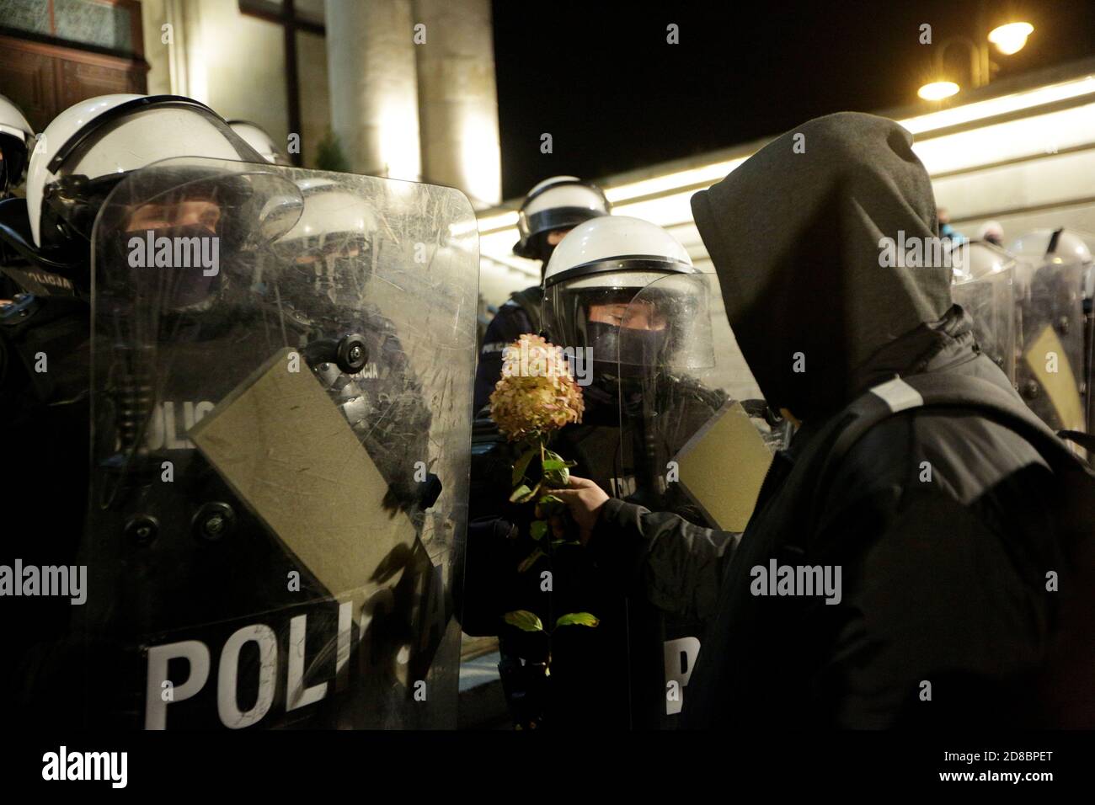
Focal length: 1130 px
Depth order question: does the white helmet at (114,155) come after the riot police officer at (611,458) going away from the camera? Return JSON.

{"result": false}

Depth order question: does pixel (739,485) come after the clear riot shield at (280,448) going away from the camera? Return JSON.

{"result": true}

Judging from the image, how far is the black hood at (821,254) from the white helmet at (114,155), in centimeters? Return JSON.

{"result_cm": 109.6}

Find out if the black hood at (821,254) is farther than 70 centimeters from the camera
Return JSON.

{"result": true}

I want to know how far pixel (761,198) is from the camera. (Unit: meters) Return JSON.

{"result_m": 1.468}

